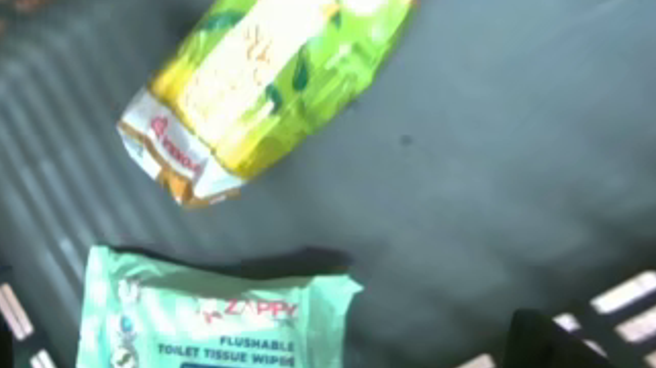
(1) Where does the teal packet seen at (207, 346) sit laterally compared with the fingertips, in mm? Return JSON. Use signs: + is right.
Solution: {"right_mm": -15}
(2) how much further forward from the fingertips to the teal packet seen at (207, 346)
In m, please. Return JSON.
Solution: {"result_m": 0.140}
